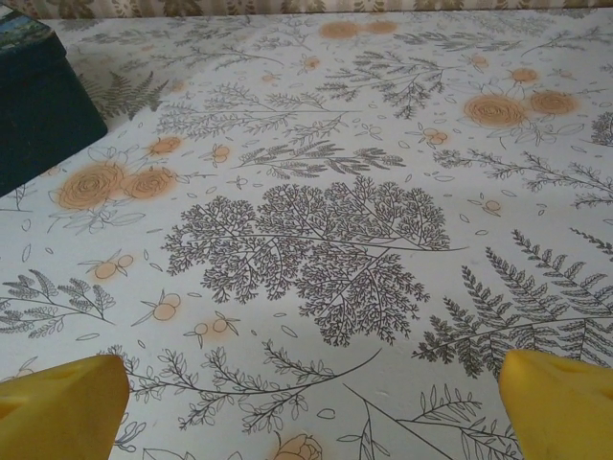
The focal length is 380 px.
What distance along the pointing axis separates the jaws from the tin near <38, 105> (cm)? 18.5 centimeters
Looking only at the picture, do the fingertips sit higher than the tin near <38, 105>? No
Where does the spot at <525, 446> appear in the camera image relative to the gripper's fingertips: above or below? Below
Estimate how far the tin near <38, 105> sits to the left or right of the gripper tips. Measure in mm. Left 176 millimeters
